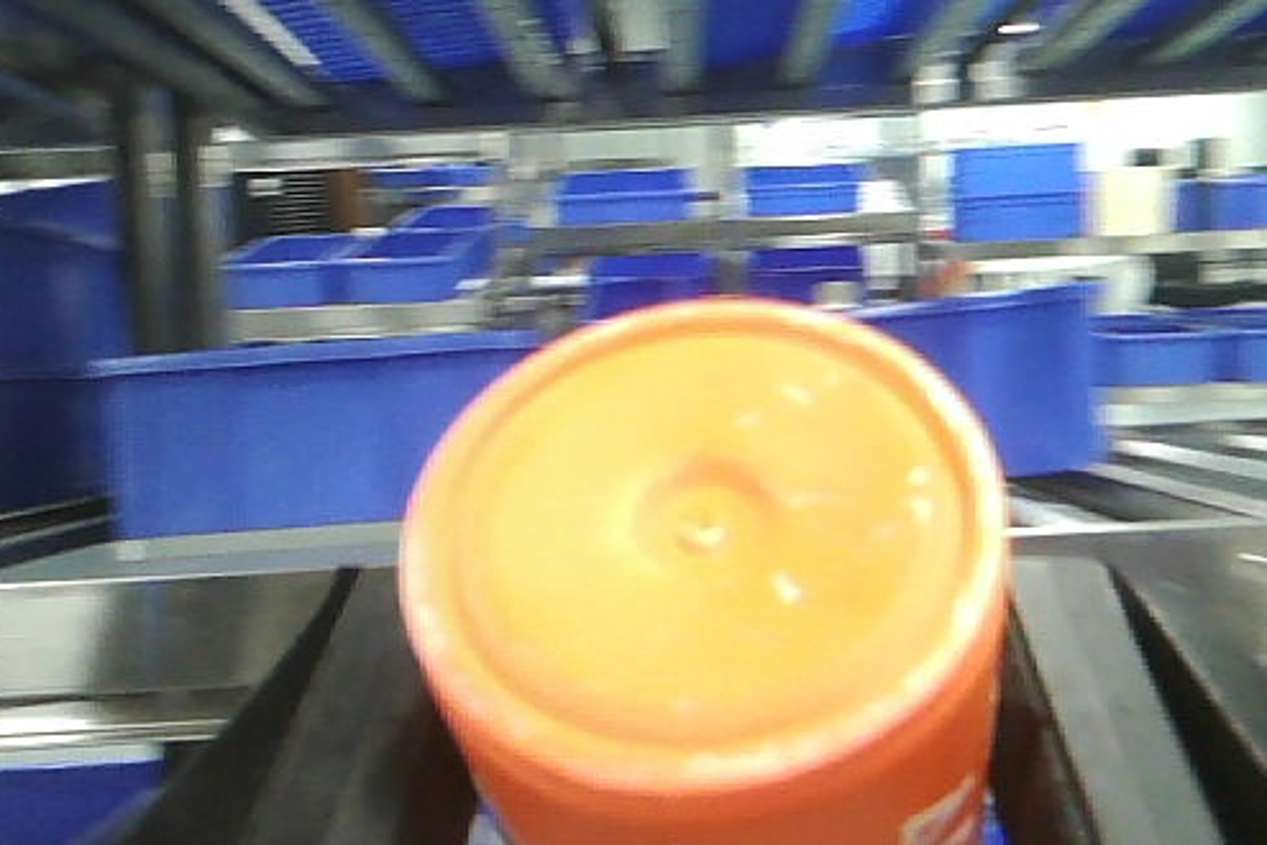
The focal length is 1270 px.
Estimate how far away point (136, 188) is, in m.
1.581
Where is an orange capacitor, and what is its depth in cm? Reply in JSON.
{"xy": [707, 597], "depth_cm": 9.0}
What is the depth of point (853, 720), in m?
0.082
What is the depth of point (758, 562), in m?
0.092
